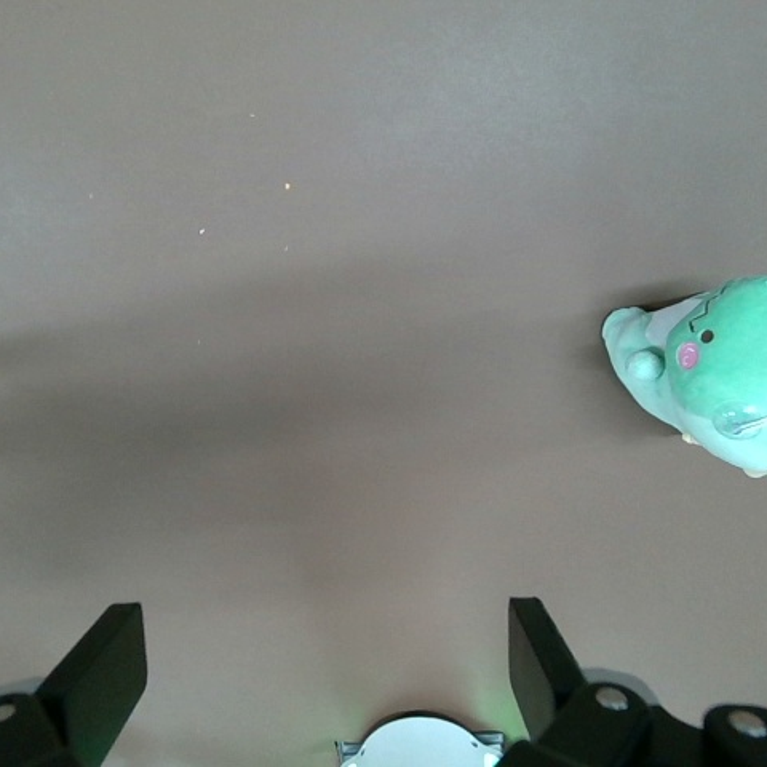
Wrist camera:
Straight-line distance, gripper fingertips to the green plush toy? The green plush toy lies roughly 31.2 cm from the fingertips.
